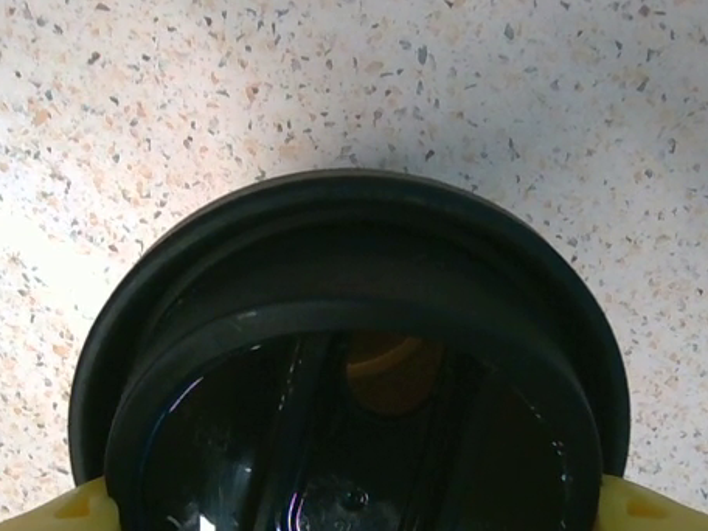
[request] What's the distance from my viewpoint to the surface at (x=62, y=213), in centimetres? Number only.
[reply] 19.1
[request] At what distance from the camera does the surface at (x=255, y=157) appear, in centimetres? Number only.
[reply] 18.9
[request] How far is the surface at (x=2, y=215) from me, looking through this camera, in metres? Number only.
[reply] 0.190
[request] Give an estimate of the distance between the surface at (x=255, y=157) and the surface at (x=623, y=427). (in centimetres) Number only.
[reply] 13.4
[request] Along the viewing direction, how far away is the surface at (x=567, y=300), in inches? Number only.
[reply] 3.4
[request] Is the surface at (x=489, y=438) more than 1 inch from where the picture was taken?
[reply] Yes
